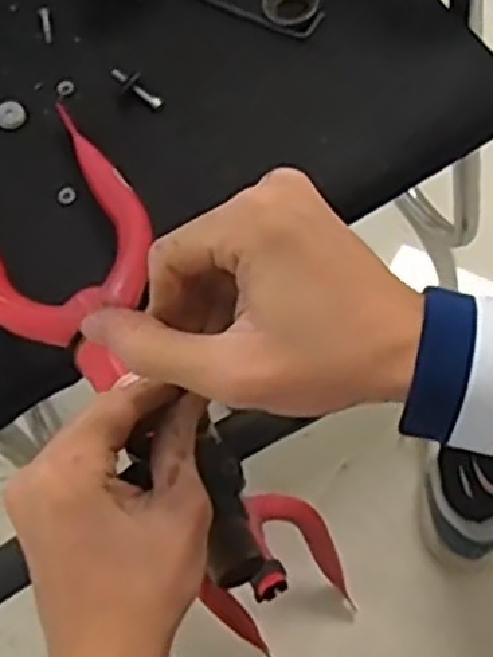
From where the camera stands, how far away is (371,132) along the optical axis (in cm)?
65.8

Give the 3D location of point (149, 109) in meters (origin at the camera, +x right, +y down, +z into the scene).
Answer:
(-0.074, -0.167, 0.675)

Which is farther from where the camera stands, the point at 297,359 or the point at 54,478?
the point at 54,478

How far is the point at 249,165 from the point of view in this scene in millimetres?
652

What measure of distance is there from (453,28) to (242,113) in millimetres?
185

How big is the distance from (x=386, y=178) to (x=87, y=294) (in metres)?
0.23

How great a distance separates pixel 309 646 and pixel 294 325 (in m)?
0.74

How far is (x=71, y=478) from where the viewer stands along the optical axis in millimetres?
352

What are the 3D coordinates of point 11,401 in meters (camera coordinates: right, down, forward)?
(-0.168, 0.051, 0.661)

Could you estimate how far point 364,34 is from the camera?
686 mm

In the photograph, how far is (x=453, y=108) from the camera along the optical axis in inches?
26.16

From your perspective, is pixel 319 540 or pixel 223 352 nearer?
pixel 223 352

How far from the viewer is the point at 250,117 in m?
0.66

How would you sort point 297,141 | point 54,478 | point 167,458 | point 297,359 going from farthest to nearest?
point 297,141 → point 167,458 → point 54,478 → point 297,359

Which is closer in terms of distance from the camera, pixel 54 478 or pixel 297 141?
pixel 54 478

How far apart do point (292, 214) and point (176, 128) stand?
380 millimetres

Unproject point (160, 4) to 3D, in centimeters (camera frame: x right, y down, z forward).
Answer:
(-7.1, -26.4, 71.5)

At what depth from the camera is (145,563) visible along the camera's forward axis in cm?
35.7

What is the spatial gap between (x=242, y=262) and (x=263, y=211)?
0.02 m

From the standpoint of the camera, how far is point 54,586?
358 millimetres

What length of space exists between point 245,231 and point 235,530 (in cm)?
20.6

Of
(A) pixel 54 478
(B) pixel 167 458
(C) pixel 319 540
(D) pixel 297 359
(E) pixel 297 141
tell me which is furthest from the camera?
(C) pixel 319 540

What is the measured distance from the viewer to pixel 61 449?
1.188 feet
